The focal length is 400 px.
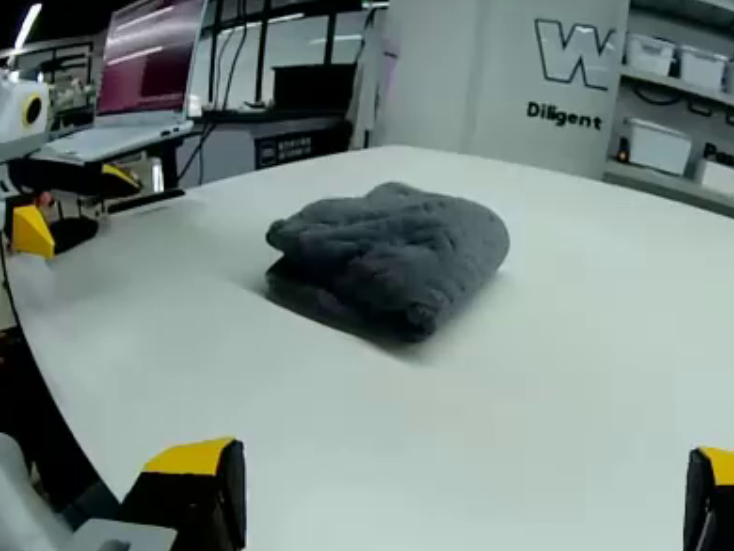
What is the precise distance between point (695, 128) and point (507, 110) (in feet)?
4.46

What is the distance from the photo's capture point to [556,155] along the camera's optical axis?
2.46 metres

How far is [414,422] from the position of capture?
22.5cm

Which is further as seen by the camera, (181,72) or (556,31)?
(556,31)

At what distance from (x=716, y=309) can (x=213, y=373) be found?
0.51 meters

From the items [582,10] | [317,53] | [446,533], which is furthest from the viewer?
[317,53]

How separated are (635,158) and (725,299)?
6.635ft

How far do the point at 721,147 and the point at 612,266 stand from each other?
2.54m

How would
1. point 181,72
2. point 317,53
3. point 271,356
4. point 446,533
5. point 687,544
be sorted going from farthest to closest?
point 317,53, point 181,72, point 271,356, point 446,533, point 687,544

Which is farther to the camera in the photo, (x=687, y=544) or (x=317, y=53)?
(x=317, y=53)

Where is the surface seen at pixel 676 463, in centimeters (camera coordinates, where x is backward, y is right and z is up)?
(-16.6, 17.8, -11.8)

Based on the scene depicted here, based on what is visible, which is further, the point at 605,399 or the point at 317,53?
the point at 317,53

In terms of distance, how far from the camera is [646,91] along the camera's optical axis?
1.94 m

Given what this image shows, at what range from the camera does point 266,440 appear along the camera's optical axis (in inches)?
8.26

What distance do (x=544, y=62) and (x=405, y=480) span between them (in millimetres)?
2855

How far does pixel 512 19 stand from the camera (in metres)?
2.25

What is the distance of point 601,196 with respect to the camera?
80.2 cm

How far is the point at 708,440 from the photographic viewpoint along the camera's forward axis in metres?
0.17

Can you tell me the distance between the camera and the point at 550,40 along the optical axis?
2183 millimetres

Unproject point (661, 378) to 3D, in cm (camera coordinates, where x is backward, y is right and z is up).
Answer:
(-23.8, 22.2, -8.4)

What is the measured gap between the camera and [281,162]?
2520 mm

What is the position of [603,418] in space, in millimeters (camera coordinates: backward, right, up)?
(-212, 147, -95)

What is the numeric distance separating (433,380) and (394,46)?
2.94 m
